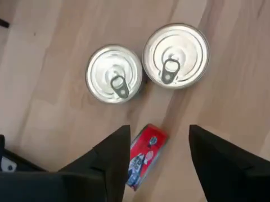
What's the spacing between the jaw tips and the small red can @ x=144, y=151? 0.104 m
